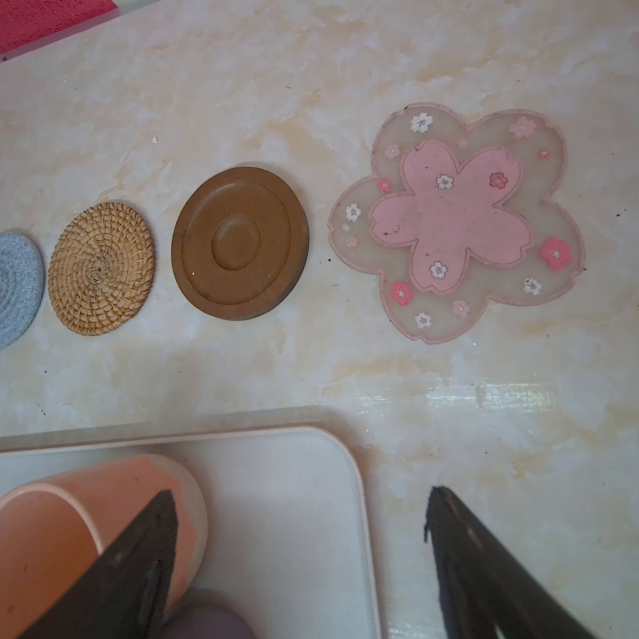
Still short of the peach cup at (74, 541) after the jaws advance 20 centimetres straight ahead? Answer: No
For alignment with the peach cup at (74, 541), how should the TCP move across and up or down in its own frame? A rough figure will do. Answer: 14 centimetres left, then 13 centimetres down
